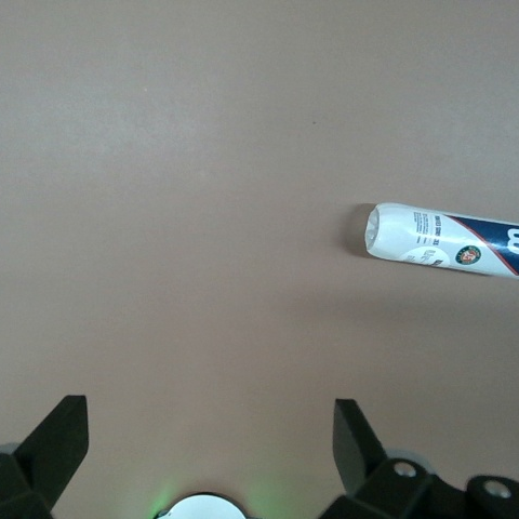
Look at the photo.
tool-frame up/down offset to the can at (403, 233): 6.9 cm up
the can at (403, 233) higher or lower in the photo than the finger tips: higher
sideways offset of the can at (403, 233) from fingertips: 21.8 cm right
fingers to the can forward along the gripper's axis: 36.9 cm
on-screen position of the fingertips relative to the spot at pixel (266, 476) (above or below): above
